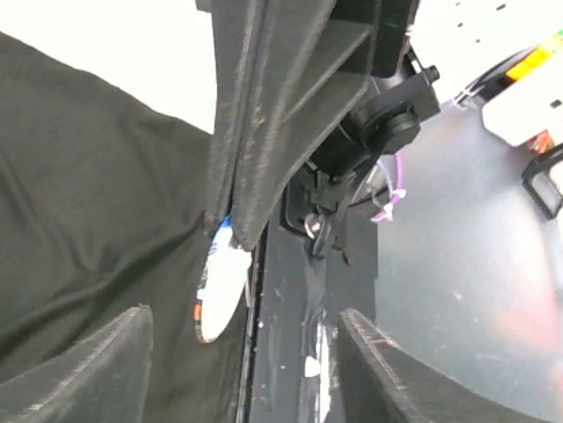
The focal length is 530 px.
quick q: the surface at column 540, row 3 under 200 millimeters from the cam?
Answer:
no
how far apart the surface at column 2, row 71 and the surface at column 498, row 389
Give it in millimetres.
Answer:
539 millimeters
what depth is the surface at column 451, row 362 at
Give it in millimetres.
Answer:
520 millimeters
Which is nearest the camera out of the surface at column 253, row 304 and the surface at column 328, row 147?
Answer:
the surface at column 253, row 304
Camera distance of the surface at column 278, row 315, in millimetres?
Answer:
424 millimeters
Give the depth of the surface at column 2, row 71 relative to the camera. Give it in millimetres.
Answer:
377 millimeters
